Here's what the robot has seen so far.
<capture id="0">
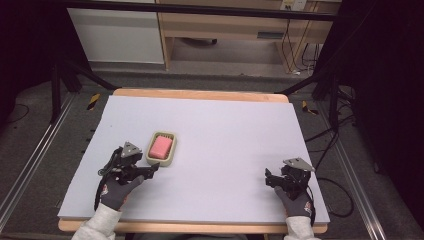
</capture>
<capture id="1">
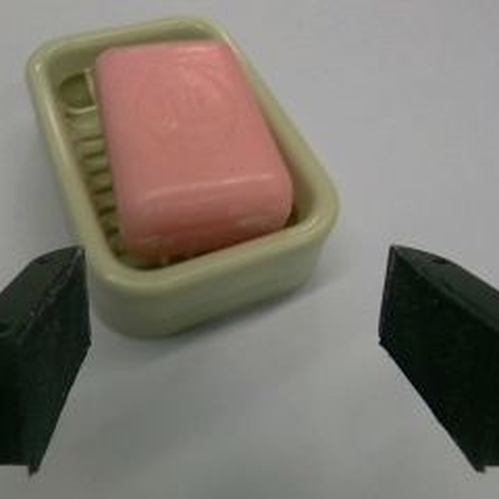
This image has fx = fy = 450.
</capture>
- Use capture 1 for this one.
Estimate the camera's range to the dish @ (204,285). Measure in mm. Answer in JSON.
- {"estimate_mm": 135}
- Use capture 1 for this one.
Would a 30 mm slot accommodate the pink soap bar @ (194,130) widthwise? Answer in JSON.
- {"estimate": false}
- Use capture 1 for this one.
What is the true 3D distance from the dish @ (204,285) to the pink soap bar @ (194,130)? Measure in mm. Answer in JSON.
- {"estimate_mm": 48}
